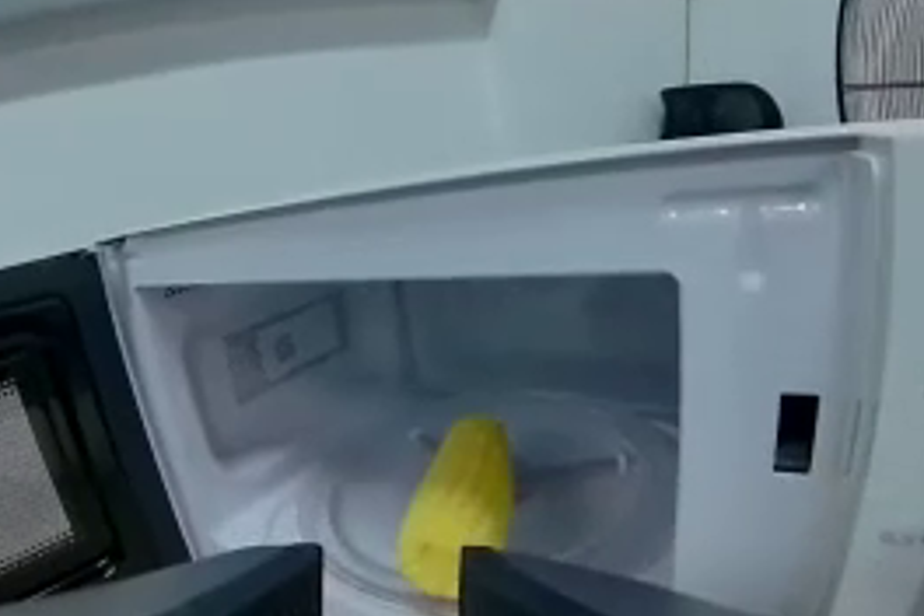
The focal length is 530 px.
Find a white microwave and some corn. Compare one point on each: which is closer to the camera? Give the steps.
White microwave: pixel (880, 386), depth ≈ 8.3 cm
Corn: pixel (460, 505), depth ≈ 23.9 cm
Depths: 8.3 < 23.9
Answer: white microwave
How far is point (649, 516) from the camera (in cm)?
27.8
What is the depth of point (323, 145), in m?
1.14
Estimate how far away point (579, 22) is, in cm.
118.3
